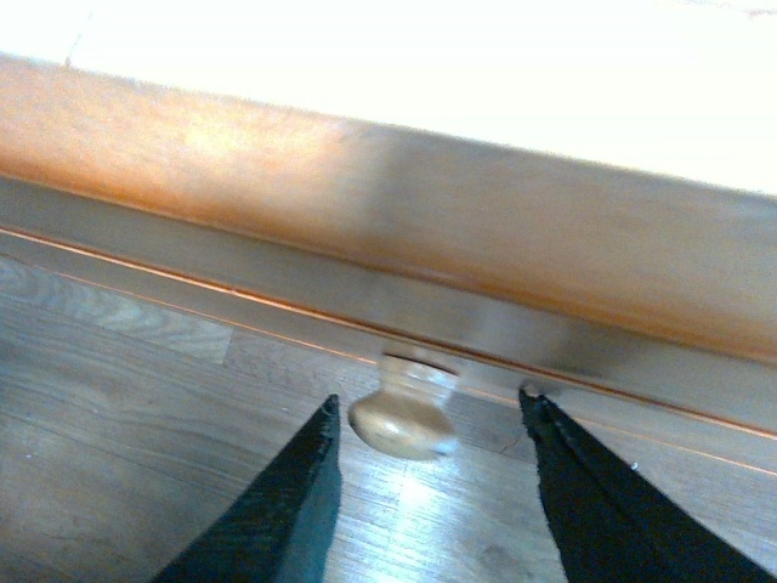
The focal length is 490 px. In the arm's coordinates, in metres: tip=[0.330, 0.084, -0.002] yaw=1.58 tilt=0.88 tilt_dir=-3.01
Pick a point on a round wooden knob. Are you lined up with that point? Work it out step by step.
Round wooden knob: pixel (403, 420)
Going straight down, the gripper lands at: (428, 408)
Gap right in the image: about -0.005 m
Gap up in the image: about -0.003 m
Image right, in the arm's axes = (cos(yaw), sin(yaw)) = (cos(1.58), sin(1.58)) = (-0.009, 1.000)
Image up, in the arm's axes = (-sin(yaw), cos(yaw)) = (-1.000, -0.009)
Move = gap right * image right + gap up * image up = -0.005 * (-0.009, 1.000) + (-0.003) * (-1.000, -0.009) = (0.003, -0.005) m
Goal = tip + move = (0.330, 0.084) + (0.003, -0.005) = (0.333, 0.079) m
Length of the move = sqrt(0.003^2 + (-0.005)^2) = 0.006 m
Lined up (within 0.02 m)? 0.006 < 0.02, so yes
